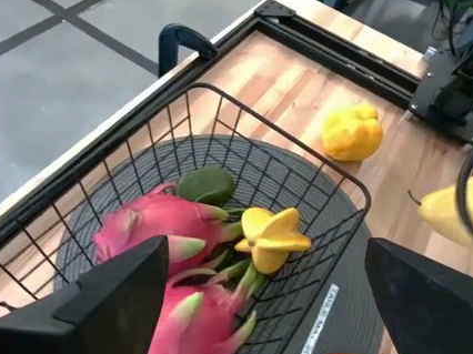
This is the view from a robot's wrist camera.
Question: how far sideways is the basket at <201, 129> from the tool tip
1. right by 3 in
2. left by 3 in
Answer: 2. left by 3 in

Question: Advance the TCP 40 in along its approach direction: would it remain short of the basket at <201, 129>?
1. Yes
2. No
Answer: 2. No

